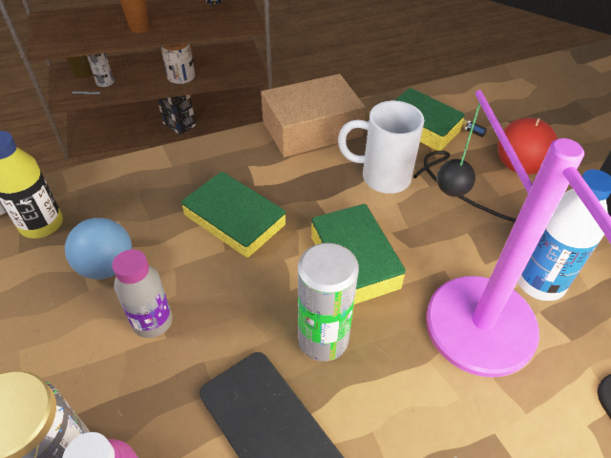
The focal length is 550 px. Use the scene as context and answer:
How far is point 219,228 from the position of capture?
64.5cm

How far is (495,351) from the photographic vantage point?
553mm

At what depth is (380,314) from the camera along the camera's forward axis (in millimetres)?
598

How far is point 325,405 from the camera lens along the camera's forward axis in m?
0.532

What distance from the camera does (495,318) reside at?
21.76 inches

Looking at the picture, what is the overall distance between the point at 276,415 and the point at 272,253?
0.199m

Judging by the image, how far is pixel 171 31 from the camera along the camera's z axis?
1.639 metres

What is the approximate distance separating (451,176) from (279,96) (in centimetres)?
28.6

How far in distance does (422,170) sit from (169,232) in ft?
1.115

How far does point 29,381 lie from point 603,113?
2.769 feet

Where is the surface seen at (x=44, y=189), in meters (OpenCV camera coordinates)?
(-0.291, -0.044, 0.634)

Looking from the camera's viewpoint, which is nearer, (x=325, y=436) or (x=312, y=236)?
(x=325, y=436)

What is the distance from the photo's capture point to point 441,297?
596mm

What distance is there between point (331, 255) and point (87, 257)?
265 millimetres

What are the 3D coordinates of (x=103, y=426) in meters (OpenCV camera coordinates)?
(-0.186, 0.182, 0.520)

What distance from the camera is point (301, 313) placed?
1.683 feet

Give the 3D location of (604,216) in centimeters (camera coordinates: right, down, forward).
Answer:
(20.0, -0.9, 35.6)

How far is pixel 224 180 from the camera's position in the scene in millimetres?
692

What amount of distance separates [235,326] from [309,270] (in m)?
0.156
